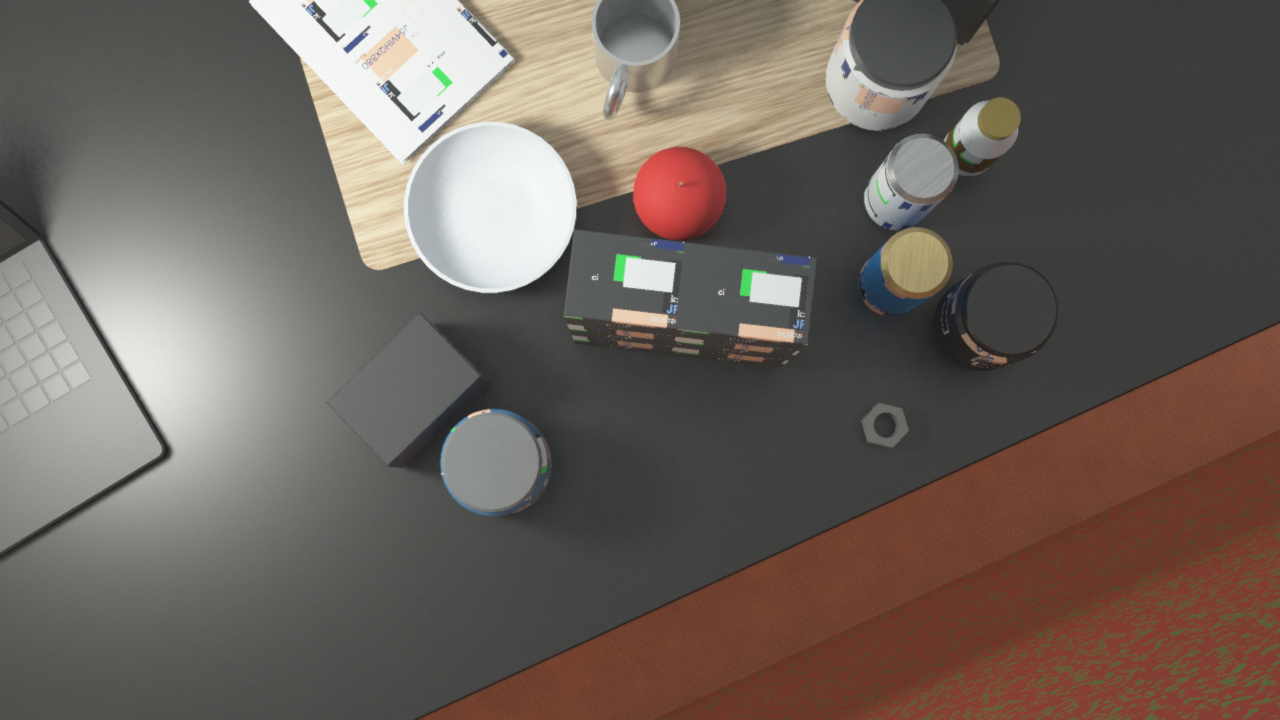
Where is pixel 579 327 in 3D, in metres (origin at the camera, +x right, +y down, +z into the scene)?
(-0.044, -0.024, 1.219)

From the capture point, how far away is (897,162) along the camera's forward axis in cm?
124.2

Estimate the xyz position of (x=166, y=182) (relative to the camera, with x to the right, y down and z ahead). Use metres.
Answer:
(-0.388, -0.145, 1.375)

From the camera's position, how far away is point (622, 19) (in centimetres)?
138.0

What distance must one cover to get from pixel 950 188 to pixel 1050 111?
0.192 meters

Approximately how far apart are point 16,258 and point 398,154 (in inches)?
12.59

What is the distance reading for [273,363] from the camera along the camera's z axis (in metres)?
1.364

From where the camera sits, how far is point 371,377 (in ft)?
4.198

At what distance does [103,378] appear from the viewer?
135.0 centimetres

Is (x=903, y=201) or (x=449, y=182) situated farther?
(x=449, y=182)

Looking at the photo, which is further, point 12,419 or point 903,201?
point 12,419

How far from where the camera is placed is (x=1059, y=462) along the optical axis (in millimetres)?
2218

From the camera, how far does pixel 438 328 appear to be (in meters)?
1.366

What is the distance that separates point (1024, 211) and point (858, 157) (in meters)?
0.143

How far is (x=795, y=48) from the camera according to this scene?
138.3 cm

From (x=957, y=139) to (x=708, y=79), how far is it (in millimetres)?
211
